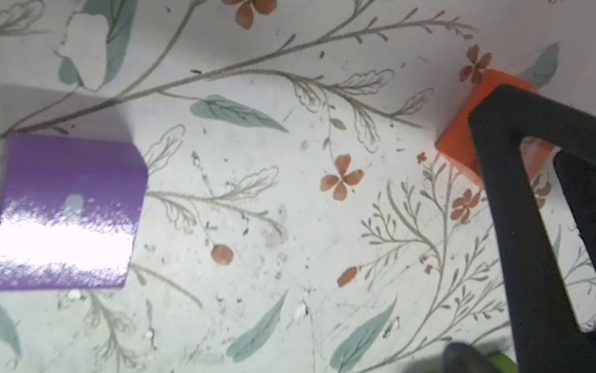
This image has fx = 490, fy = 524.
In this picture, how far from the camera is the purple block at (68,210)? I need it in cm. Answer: roughly 10 cm
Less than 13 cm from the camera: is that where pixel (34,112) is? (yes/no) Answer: yes
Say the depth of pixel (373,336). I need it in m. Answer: roughly 0.20 m
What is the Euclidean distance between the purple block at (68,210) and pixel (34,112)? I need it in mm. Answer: roughly 23 mm
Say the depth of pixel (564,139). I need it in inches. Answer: roughly 6 in
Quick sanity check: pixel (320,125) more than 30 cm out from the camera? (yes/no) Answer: no
